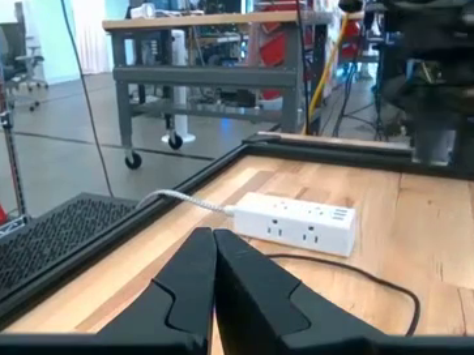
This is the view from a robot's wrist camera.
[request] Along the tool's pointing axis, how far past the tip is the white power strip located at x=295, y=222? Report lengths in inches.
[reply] roughly 12.6 in
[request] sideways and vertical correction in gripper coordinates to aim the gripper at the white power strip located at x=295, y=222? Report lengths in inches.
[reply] 4.6 in right and 5.8 in down
